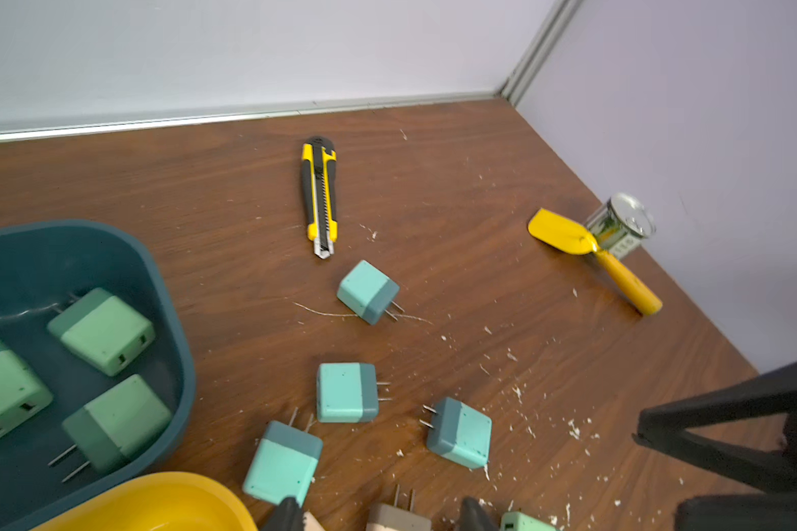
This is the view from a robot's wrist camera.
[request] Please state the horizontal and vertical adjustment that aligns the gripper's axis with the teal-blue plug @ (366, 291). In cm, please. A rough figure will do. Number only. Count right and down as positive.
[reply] -1, 4
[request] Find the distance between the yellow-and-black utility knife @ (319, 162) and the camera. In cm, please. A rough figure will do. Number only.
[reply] 39
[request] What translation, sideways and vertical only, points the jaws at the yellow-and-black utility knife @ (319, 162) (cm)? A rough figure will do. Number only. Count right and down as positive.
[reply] -6, -5
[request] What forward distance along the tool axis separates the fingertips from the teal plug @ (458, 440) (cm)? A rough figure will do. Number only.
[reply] 14
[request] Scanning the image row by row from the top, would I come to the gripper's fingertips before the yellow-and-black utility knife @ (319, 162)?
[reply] no
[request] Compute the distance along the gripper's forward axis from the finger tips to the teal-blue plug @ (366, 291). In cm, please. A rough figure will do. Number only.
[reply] 23
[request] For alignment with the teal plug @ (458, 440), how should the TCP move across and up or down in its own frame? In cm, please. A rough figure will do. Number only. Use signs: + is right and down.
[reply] 7, 12
